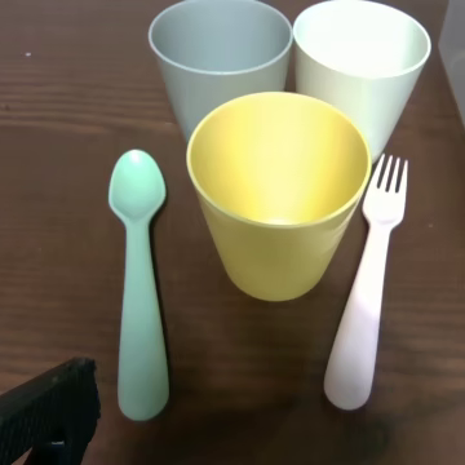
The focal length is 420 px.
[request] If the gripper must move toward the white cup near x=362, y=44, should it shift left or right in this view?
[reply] right
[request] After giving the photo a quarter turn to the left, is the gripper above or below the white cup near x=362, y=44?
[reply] below
